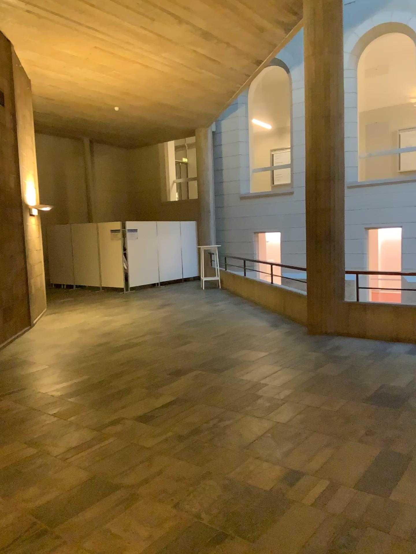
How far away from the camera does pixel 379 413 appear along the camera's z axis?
148 inches

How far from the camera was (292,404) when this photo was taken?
402cm

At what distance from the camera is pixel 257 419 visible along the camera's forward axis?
3732mm

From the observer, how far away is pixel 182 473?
2.93 metres

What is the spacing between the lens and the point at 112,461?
123 inches

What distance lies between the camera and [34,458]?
3.19 meters

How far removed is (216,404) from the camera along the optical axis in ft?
13.4

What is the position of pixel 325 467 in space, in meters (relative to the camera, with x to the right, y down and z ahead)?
(0.76, 1.26, 2.95)

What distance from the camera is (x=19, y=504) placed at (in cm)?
265

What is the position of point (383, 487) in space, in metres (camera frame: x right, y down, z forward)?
(1.04, 1.27, 2.71)

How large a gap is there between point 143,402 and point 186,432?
76 centimetres

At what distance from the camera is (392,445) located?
321 cm

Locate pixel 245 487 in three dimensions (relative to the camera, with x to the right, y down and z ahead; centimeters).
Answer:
(23, 130, 276)

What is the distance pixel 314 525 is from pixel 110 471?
1.32 metres
